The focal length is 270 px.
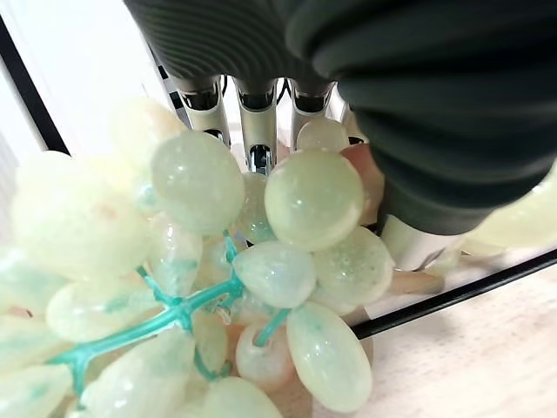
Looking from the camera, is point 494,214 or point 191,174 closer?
point 191,174

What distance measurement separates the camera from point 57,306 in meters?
0.079

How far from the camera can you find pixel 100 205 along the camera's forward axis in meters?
0.078

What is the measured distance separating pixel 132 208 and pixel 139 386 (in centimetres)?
4.9

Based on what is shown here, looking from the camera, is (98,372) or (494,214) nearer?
(98,372)

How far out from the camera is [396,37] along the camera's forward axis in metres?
0.039

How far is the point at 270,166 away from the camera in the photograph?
14.0cm

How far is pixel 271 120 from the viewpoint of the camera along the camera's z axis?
116 mm

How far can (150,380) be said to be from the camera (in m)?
0.070

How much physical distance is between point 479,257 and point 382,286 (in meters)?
0.075

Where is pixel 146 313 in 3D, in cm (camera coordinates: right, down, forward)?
(-4.3, 2.7, 8.4)

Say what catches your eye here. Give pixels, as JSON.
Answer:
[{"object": "grapes", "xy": [309, 199]}]

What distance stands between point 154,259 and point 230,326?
33 mm

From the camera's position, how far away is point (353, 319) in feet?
0.377

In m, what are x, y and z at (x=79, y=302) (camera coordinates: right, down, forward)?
(-0.060, 0.023, 0.079)

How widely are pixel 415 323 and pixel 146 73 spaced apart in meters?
0.184

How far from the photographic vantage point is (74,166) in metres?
0.079
